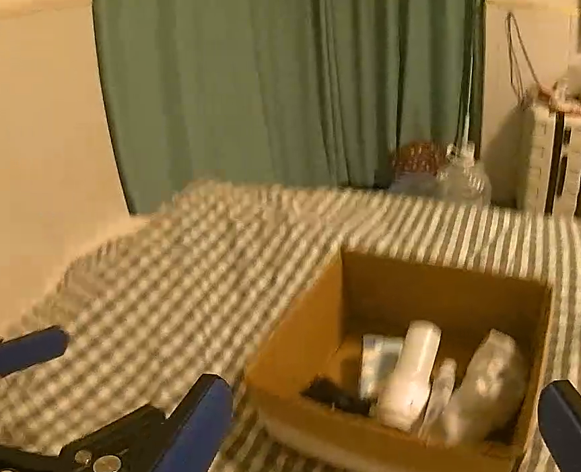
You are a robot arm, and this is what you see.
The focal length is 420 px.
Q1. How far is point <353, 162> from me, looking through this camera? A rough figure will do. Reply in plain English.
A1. The camera sees point <353, 162> at a depth of 99 in.

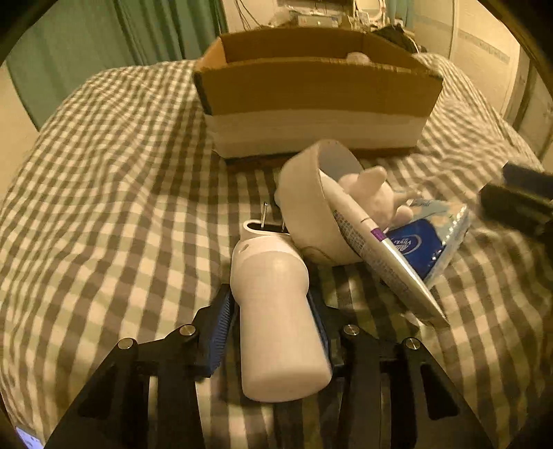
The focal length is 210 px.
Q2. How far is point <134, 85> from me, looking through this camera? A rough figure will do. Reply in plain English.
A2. The camera sees point <134, 85> at a depth of 9 in.

